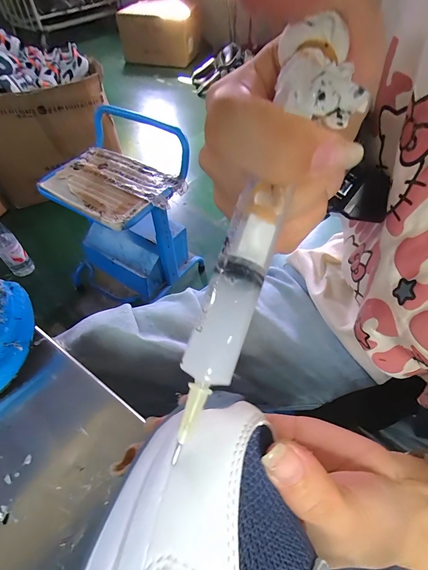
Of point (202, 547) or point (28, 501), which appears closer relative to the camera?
point (202, 547)

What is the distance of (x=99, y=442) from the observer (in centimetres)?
18.9

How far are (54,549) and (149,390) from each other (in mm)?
167

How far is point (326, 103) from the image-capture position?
0.100 m

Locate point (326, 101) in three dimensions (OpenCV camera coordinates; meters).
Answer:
(0.036, -0.058, 0.100)

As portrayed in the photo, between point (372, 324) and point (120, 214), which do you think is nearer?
point (372, 324)

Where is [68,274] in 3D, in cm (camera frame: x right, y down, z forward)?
(-64.2, -3.6, 126.7)

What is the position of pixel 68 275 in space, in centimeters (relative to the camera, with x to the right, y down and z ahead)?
(-64.0, -3.4, 126.7)

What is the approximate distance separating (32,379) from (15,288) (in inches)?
2.98

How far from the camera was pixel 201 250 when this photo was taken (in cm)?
142.8

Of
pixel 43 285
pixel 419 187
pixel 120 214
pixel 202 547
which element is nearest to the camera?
pixel 202 547

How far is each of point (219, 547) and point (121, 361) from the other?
0.266m

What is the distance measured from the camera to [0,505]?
0.166m

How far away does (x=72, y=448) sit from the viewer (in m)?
0.188

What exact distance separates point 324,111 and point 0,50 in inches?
67.05

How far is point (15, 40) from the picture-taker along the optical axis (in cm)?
130.8

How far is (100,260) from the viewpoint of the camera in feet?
3.590

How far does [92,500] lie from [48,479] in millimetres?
33

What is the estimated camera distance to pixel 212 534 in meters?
0.074

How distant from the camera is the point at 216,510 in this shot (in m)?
0.078

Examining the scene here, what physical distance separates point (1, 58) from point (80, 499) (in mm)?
1684

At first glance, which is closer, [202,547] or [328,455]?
[202,547]

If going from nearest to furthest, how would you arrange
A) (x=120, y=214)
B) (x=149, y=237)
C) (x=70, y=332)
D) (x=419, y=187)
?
(x=419, y=187) < (x=70, y=332) < (x=120, y=214) < (x=149, y=237)
